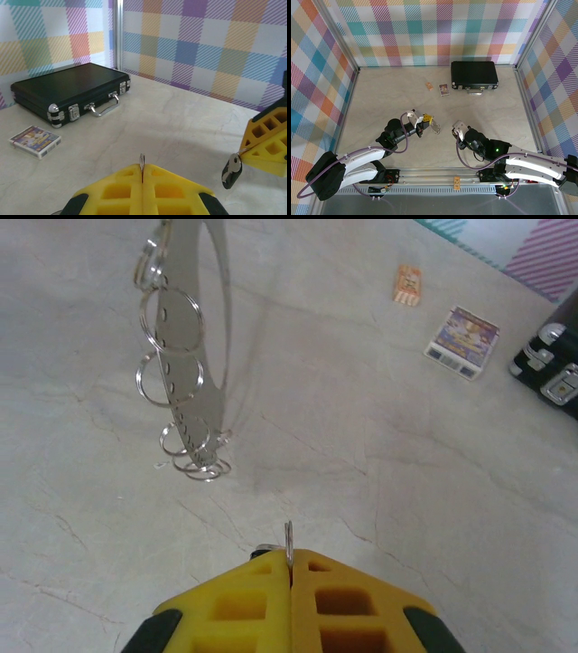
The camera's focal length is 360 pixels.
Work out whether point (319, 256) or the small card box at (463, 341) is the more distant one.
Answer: Point (319, 256).
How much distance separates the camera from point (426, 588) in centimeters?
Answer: 24.7 centimetres.
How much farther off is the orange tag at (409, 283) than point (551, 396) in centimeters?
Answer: 7.1 centimetres.
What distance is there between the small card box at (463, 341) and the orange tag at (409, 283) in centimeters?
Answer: 10.5 centimetres.
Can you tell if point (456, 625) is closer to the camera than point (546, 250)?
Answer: Yep.
